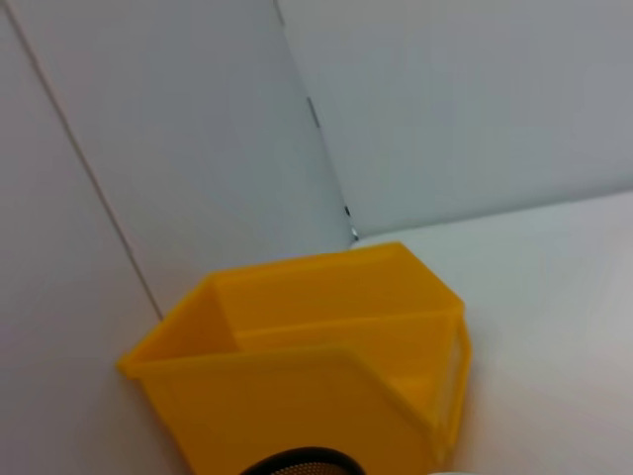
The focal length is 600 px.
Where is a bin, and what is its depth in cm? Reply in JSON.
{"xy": [298, 387], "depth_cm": 37.7}
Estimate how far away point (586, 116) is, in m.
0.684
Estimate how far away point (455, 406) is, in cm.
40.3
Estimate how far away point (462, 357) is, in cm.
44.6
